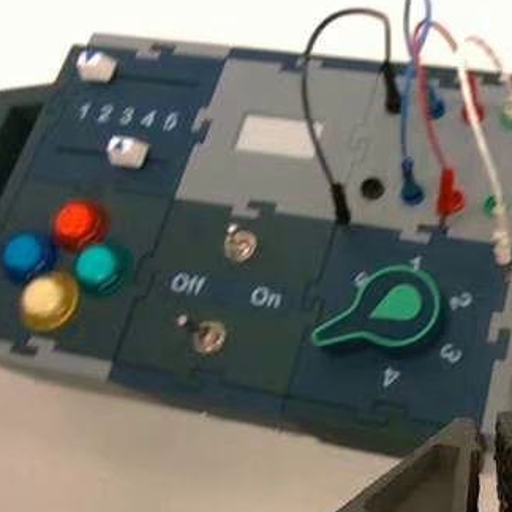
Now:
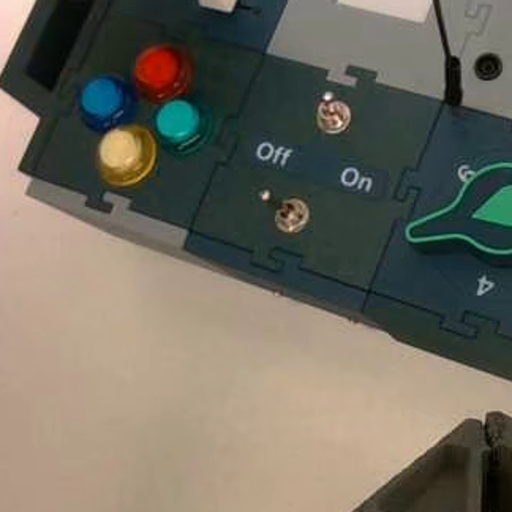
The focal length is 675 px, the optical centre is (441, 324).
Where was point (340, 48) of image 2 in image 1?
[241, 186]
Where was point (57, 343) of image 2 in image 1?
out of view
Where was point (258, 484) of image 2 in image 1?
out of view
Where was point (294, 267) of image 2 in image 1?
[215, 383]
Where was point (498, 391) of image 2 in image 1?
hidden
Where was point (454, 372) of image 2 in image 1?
[380, 465]
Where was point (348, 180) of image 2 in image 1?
[258, 299]
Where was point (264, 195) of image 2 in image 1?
[182, 321]
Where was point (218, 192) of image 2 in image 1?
[139, 323]
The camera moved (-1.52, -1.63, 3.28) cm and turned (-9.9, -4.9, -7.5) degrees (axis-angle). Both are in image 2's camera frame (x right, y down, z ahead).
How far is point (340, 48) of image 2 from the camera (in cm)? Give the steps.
In image 1: (241, 186)
Lens distortion: small
Corrected for the turn = (241, 186) rotated by (9.9, 4.9, 7.5) degrees = (321, 41)
Parallax in x = 321 - 340 = -19 px
Pixels from centre = 321 - 441 = -120 px
Depth = (focal length · move right - pixels from centre · move ahead) / parallax = (675 · (-1.52) - (-120) · 3.28) / (-19) = (-1026 - (-393.6)) / (-19) = -632.4 / (-19) = 33.3 cm
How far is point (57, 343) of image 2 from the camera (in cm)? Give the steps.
In image 1: out of view, so can't triangulate
Depth by eye ≈ 43.3 cm
